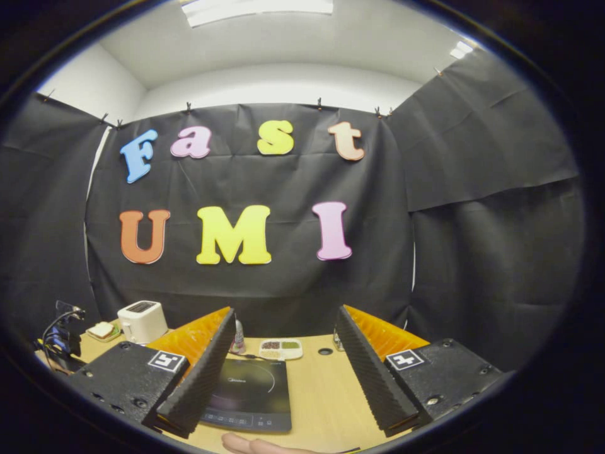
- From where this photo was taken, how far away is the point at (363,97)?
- 1.213 metres
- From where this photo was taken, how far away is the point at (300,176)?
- 0.975 metres
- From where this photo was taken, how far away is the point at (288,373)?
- 0.462 metres
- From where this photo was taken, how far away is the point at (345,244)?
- 0.935 metres
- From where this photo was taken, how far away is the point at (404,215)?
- 0.976 metres
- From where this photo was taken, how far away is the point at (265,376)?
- 0.404 metres
